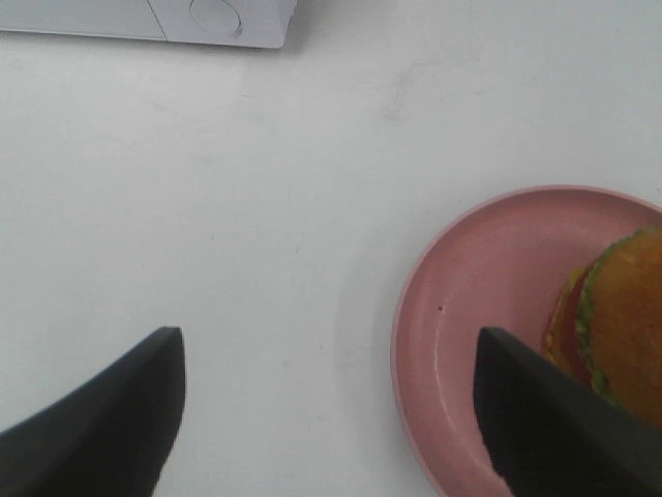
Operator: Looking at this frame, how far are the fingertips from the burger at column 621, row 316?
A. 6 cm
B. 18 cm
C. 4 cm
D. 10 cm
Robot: B. 18 cm
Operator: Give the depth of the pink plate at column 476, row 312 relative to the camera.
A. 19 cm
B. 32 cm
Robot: B. 32 cm
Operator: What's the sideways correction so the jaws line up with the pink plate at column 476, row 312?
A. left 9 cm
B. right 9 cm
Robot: B. right 9 cm
